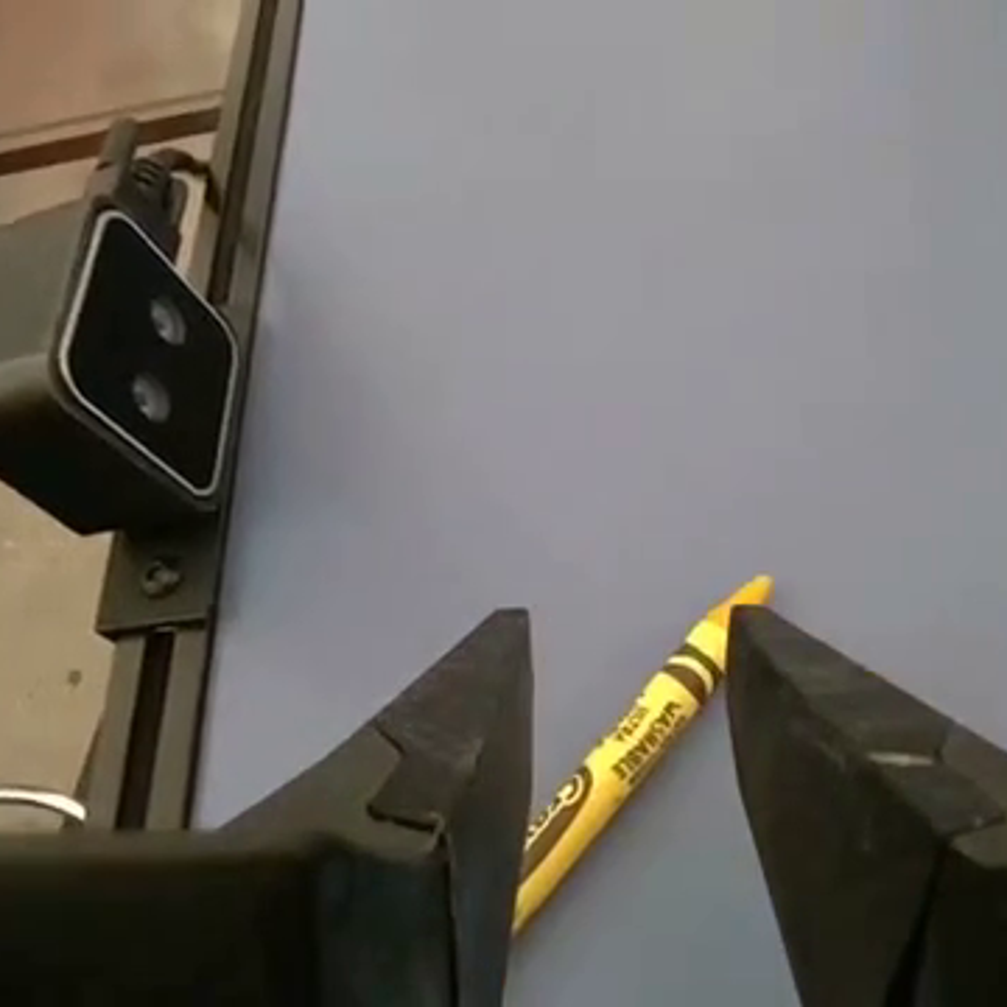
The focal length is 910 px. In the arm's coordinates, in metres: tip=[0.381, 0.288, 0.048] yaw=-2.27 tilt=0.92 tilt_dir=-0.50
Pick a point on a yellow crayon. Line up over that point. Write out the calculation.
Yellow crayon: pixel (630, 753)
Spot straight below the gripper: (678, 746)
Offset right in the image: about -0.008 m
Offset up in the image: about -0.001 m
Image right, in the arm's axes = (cos(yaw), sin(yaw)) = (cos(-2.27), sin(-2.27)) = (-0.644, -0.765)
Image up, in the arm's axes = (-sin(yaw), cos(yaw)) = (0.765, -0.644)
Move = offset right * image right + offset up * image up = -0.008 * (-0.644, -0.765) + (-0.001) * (0.765, -0.644) = (0.004, 0.007) m
Goal = tip + move = (0.381, 0.288) + (0.004, 0.007) = (0.385, 0.295) m
Length of the move = sqrt(0.004^2 + 0.007^2) = 0.008 m
Lined up to begin with (within 0.02 m)? 0.008 < 0.02, so yes
